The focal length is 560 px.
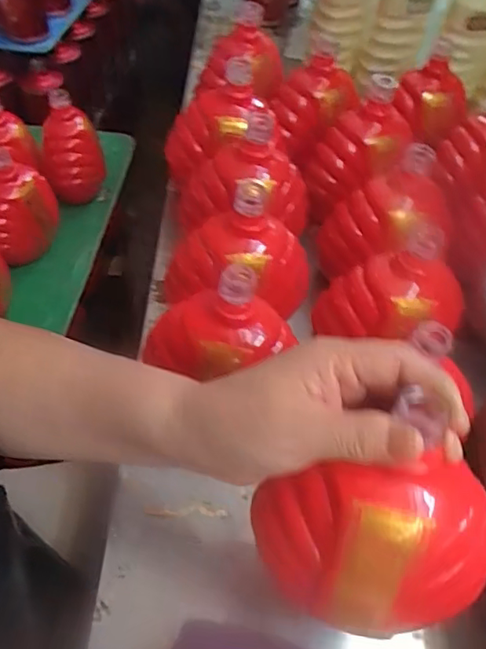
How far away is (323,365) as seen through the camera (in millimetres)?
285

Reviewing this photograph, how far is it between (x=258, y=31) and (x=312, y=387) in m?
0.541

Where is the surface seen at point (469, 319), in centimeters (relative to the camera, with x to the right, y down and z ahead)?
(24.1, -0.5, 60.1)

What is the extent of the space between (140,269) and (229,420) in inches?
45.69

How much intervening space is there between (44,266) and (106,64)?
63.0 cm

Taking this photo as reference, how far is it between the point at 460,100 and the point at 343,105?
16.1cm

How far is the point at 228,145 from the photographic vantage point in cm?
57.0

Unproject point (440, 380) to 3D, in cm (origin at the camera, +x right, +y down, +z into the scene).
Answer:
(9.6, 2.7, 27.2)

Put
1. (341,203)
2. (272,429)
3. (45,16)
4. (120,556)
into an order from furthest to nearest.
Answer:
(45,16) > (341,203) > (120,556) > (272,429)

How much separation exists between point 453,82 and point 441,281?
1.136 ft

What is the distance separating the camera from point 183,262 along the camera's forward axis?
0.504 metres

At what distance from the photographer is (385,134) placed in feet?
2.036

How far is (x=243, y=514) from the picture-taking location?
46.0 centimetres

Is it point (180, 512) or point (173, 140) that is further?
point (173, 140)

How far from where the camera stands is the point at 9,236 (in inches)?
29.87

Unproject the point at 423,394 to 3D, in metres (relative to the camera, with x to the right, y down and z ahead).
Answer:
(0.088, 0.034, 0.274)

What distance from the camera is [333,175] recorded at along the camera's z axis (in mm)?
643

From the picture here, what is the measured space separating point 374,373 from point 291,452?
5.8 centimetres

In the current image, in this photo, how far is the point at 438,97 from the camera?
70.6 cm

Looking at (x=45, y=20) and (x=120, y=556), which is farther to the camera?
(x=45, y=20)

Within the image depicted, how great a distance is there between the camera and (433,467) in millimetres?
274

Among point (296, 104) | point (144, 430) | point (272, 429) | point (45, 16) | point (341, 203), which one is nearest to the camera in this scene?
point (272, 429)
